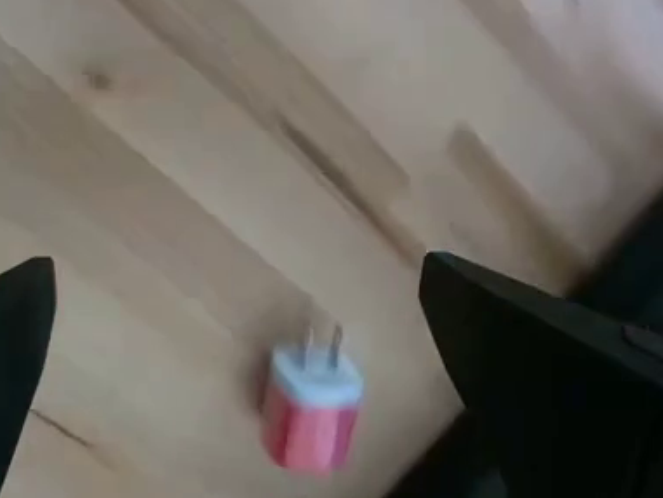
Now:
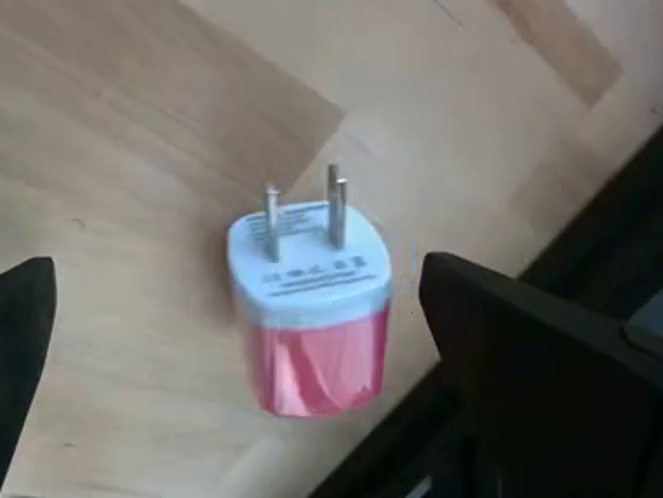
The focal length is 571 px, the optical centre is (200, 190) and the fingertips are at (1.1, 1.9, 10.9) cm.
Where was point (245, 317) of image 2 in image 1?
[277, 398]
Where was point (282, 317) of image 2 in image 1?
[303, 396]
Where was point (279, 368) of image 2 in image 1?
[293, 432]
